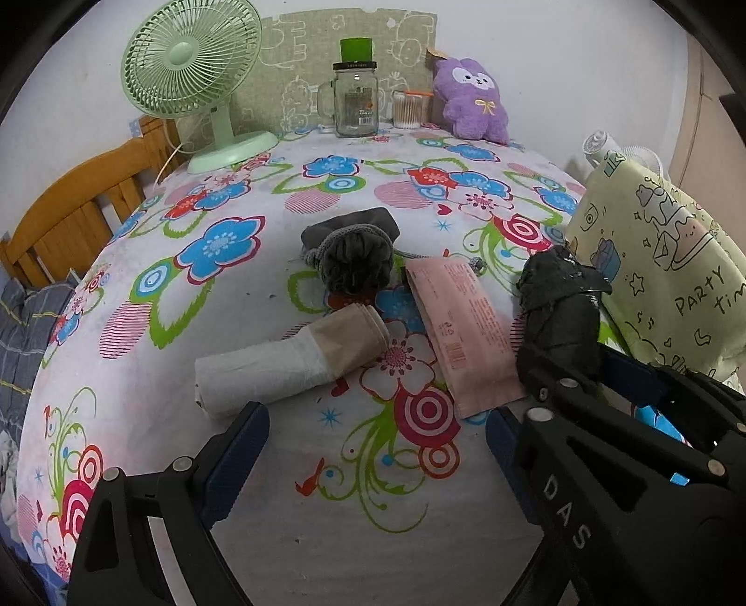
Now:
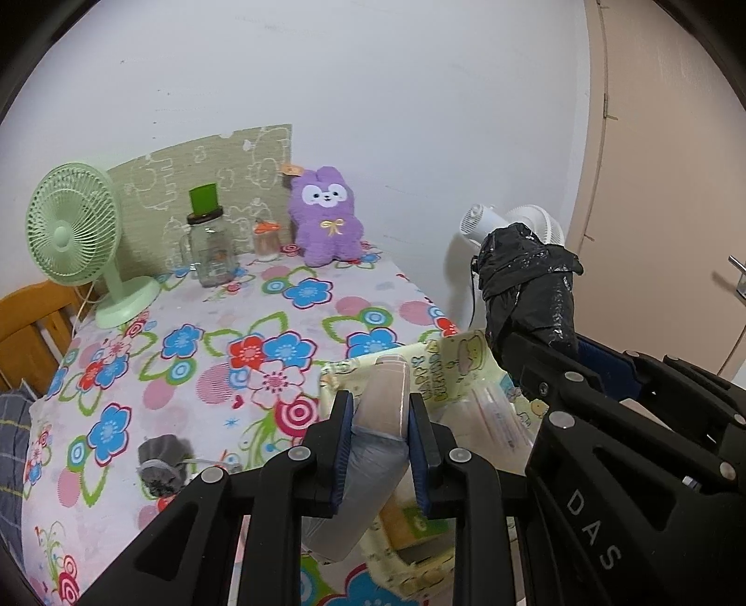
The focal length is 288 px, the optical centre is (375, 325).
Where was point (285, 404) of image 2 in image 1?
[503, 220]
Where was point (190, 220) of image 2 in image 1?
[338, 65]
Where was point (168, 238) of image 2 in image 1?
[289, 97]
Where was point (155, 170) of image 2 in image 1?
[283, 30]
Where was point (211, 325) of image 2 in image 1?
[370, 157]
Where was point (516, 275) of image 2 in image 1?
moved
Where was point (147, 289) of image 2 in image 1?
[262, 139]
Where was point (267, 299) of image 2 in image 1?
[428, 148]
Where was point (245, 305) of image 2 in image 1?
[404, 149]
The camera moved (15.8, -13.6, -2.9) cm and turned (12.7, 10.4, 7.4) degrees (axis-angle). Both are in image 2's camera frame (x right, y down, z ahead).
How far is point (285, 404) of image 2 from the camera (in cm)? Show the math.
Same point in image 1: (503, 220)
Lens distortion: too large to triangulate
Depth ≈ 28.9 cm
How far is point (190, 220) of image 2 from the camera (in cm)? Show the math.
Same point in image 1: (338, 65)
Lens distortion: too large to triangulate
Depth ≈ 40.0 cm
